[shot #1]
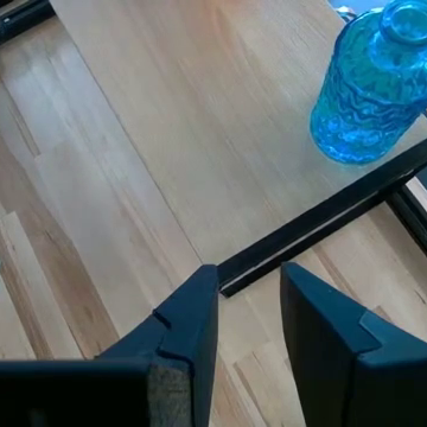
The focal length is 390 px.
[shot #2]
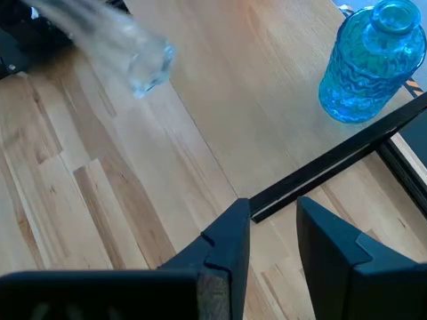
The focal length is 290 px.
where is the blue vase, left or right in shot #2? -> right
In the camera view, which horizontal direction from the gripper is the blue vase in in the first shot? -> right
